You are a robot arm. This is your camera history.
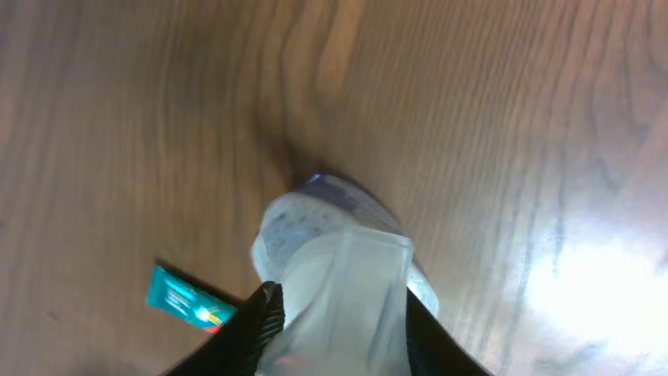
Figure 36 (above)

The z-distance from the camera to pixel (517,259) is 217mm.
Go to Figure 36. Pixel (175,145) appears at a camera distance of 241mm.
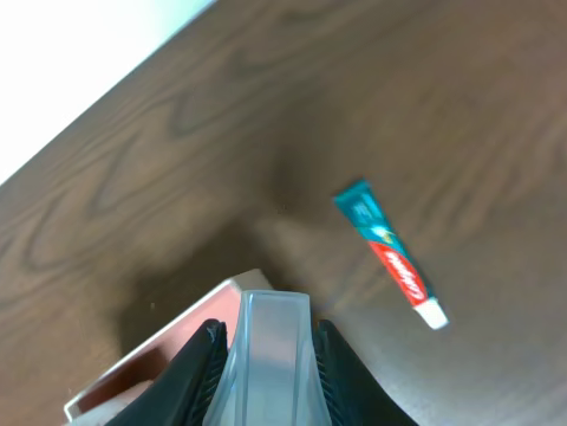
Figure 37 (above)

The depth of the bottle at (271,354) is 112mm.
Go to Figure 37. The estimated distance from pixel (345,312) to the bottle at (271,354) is 275mm.
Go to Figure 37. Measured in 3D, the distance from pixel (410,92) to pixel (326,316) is 231mm.
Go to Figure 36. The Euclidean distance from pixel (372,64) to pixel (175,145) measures 148mm.
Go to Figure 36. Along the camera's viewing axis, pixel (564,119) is 200mm out.
